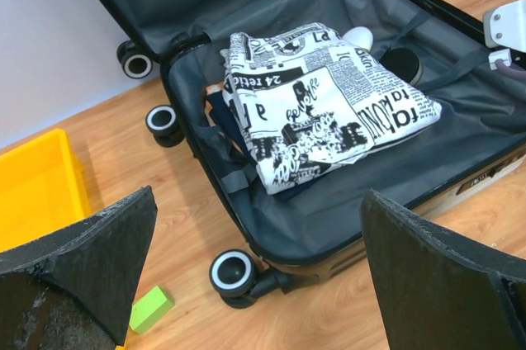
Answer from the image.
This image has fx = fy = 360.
If the wheel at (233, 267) should be pushed away from the small green block at (150, 308), do the fingers go on its right or left side in the camera image? Return JSON.
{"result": "left"}
The small green block at (150, 308) sits toward which compass direction, east or west, if this photo was taken with the camera level and looking north? Return JSON.
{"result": "west"}
